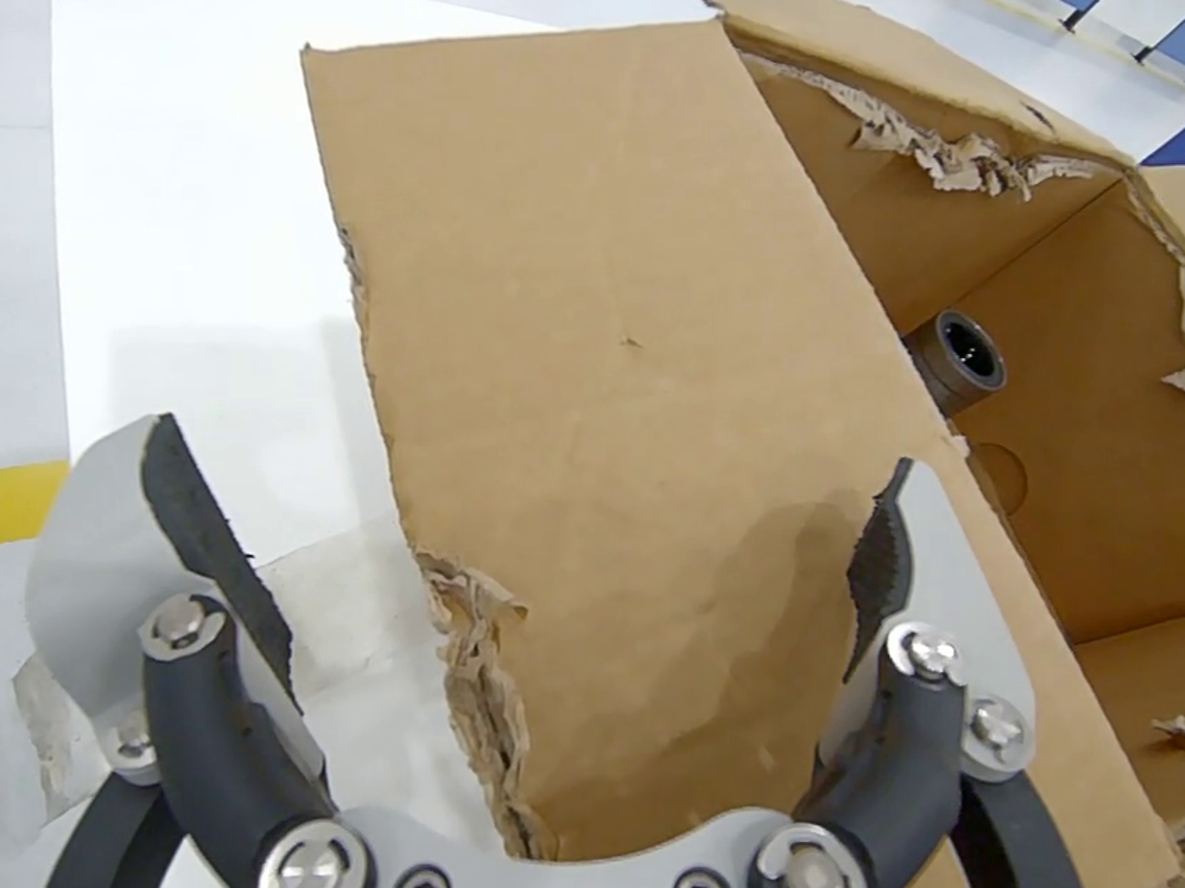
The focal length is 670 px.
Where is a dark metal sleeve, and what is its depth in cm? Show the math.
Location: (959, 357)
Edge pixels: (934, 319), (981, 399)
Apparent span = √((981 - 934)² + (399 - 319)²) = 93 px
Actual span ≈ 4.8 cm
Distance = focal length · actual span / apparent span = 670 · 4.8 / 93 = 34.6 cm
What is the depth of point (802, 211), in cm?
16.1
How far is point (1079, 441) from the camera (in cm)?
36.5
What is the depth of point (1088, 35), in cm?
433.8
